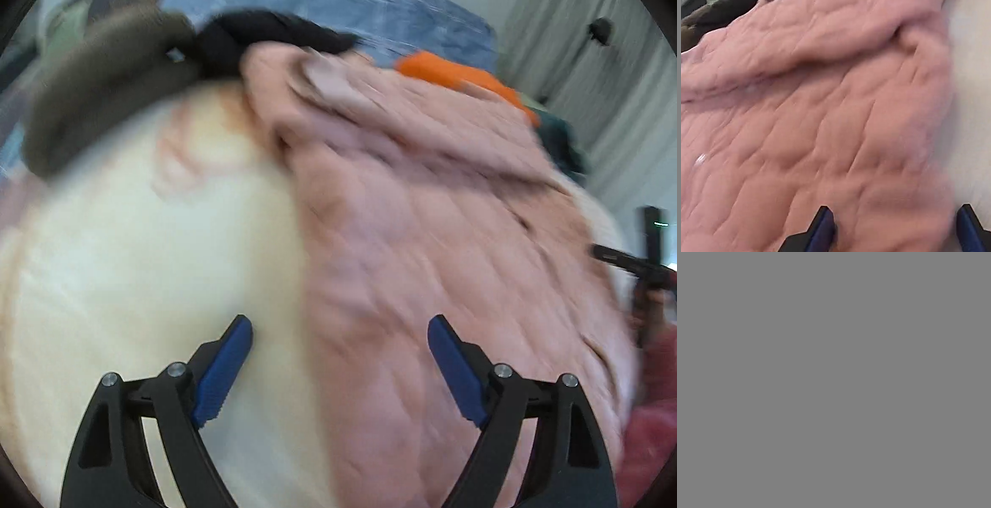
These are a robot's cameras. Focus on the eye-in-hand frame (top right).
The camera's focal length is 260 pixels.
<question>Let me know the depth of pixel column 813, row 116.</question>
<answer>19.0 cm.</answer>
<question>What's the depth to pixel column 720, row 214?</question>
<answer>17.9 cm.</answer>
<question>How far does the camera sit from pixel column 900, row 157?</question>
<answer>12.6 cm.</answer>
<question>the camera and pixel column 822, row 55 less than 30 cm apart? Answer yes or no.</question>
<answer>Yes.</answer>
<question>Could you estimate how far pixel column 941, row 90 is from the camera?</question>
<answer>13.6 cm.</answer>
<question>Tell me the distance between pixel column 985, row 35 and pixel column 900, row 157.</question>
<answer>13.1 cm.</answer>
